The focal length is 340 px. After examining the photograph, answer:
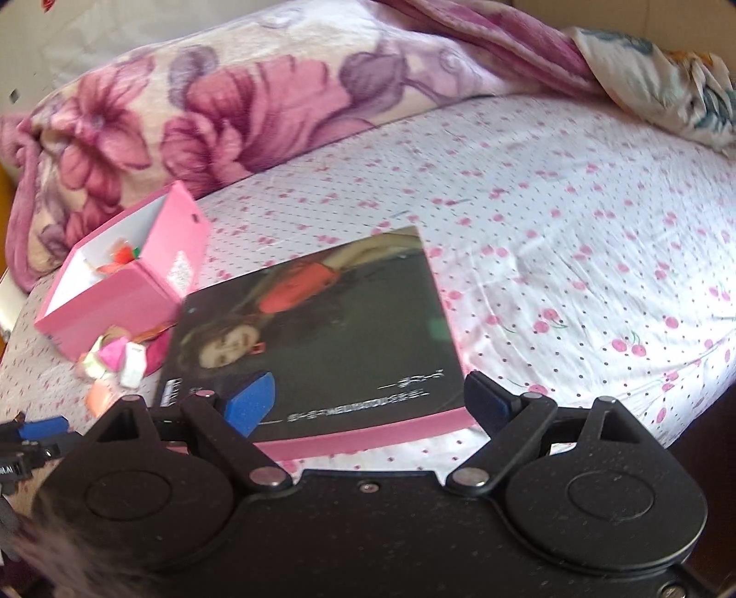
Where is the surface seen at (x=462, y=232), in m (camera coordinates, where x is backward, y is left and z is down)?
(-0.364, -0.103, -0.074)

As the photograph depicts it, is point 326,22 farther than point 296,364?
Yes

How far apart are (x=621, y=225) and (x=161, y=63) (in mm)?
897

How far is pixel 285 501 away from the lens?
2.00 inches

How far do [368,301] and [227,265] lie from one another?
0.261 m

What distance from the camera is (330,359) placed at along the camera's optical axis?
257 millimetres

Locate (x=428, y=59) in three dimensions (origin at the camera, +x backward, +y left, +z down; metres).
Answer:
(-0.521, -0.110, -0.450)

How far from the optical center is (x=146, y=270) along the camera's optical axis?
0.338m

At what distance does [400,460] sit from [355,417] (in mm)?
47

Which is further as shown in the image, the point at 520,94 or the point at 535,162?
the point at 520,94

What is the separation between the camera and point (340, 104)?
0.551 meters

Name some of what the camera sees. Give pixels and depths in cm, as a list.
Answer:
- cherry-print sheet [575, 258]: 29.0 cm
- pink box [120, 285]: 33.9 cm

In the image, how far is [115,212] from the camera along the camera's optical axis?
61.7cm

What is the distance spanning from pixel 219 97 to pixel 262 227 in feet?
0.952

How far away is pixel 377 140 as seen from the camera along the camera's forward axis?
58.1 centimetres

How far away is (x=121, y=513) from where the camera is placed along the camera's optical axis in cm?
3.7

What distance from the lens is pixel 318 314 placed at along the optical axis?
29.4cm

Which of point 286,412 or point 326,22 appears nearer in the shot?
point 286,412
